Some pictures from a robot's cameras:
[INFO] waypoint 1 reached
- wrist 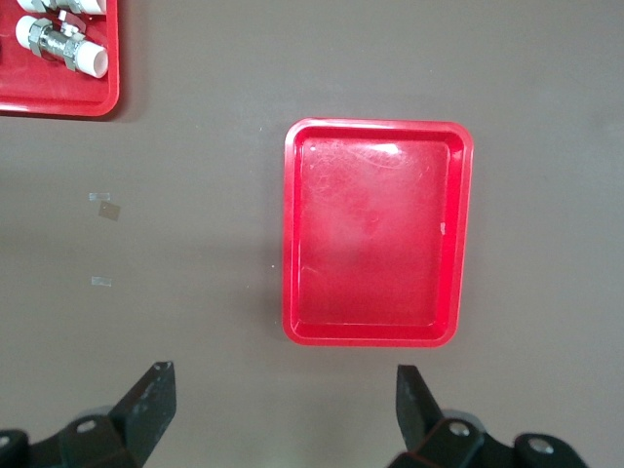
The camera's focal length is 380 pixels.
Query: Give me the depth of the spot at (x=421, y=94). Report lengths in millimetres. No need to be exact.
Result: Approx. 540 mm
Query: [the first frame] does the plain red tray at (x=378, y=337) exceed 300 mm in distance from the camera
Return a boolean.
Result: True
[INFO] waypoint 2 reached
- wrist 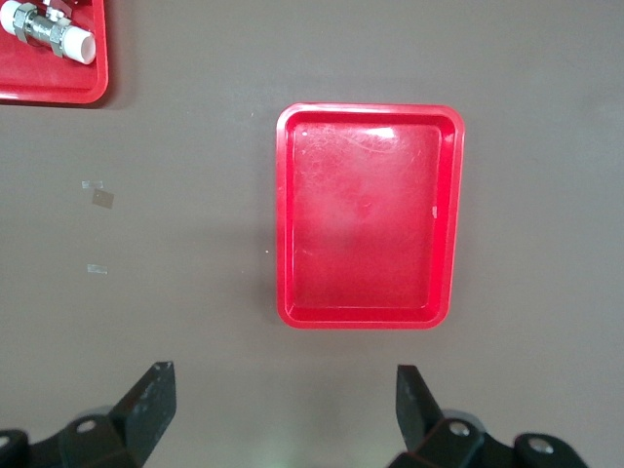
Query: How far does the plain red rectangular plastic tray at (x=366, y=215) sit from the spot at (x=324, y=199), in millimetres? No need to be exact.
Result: Approx. 69 mm
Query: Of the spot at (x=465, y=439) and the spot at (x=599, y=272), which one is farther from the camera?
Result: The spot at (x=599, y=272)
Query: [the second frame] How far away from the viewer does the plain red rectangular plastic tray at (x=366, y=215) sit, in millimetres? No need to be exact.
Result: Approx. 575 mm
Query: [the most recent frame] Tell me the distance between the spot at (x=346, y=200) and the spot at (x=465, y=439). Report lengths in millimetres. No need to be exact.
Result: Approx. 482 mm
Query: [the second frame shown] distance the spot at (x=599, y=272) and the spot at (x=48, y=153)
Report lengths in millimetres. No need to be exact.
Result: Approx. 868 mm
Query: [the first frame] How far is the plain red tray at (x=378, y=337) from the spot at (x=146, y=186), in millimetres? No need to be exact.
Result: Approx. 415 mm
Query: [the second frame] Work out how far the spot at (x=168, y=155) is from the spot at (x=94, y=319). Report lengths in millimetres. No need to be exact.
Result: Approx. 295 mm
